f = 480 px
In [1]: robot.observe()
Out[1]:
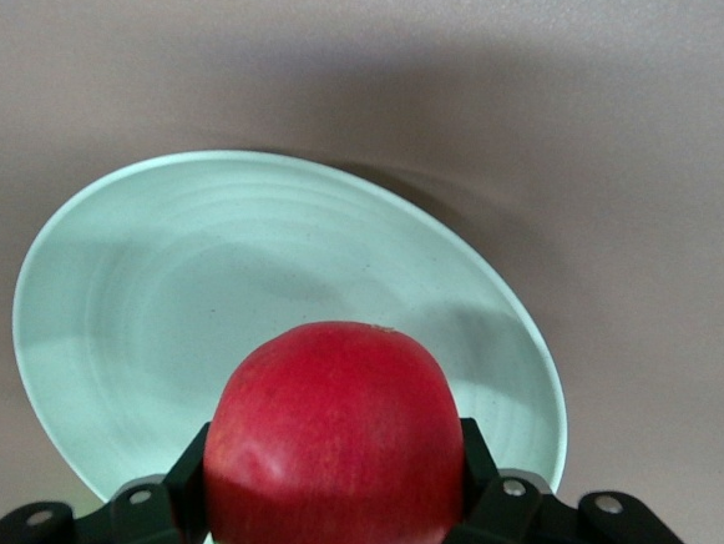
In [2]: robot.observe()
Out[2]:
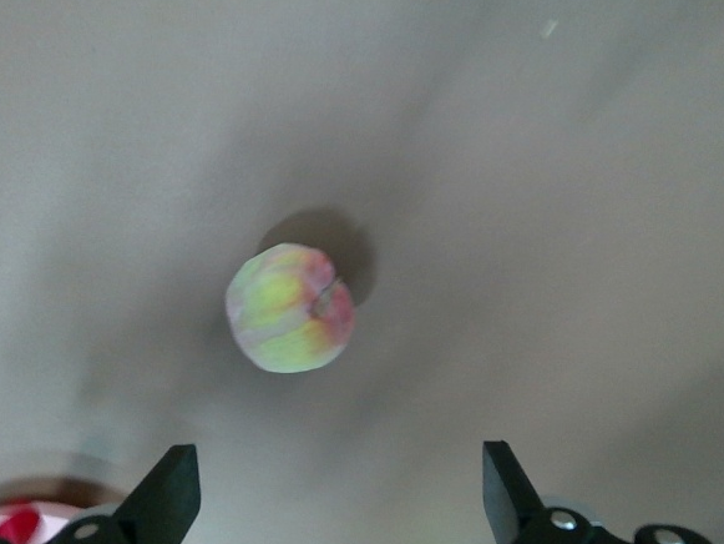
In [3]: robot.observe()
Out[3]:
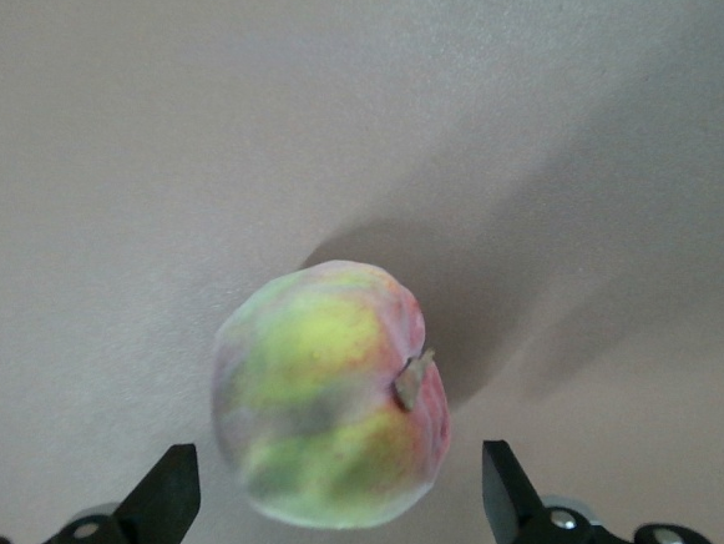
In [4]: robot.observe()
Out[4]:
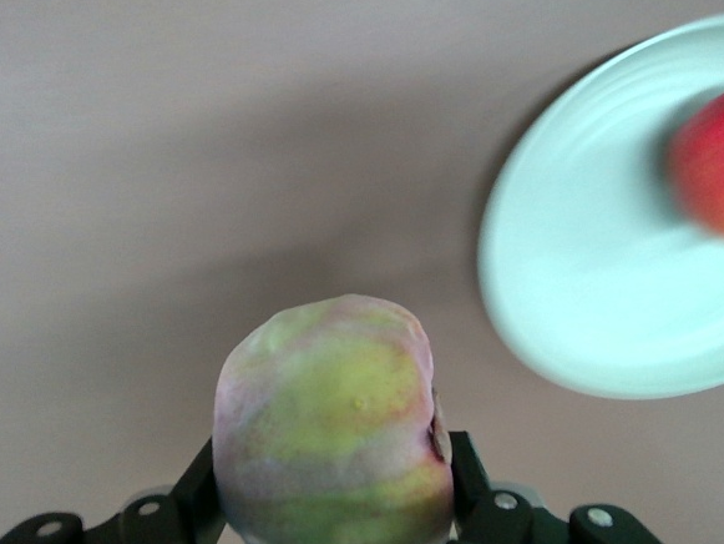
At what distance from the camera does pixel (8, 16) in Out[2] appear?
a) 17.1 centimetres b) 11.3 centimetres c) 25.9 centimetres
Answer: c)
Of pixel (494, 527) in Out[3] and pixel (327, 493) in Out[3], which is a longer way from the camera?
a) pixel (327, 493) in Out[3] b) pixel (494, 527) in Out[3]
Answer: b)
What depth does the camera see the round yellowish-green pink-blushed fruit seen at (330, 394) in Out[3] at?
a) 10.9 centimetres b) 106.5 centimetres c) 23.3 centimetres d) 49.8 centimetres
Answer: a)
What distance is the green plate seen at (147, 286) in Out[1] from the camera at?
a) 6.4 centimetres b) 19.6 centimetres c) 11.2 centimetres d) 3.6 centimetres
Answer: b)
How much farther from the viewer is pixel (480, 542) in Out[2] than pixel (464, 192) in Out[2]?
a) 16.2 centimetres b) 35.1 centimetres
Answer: a)
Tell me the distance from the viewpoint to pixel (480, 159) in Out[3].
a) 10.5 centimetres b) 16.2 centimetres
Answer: b)
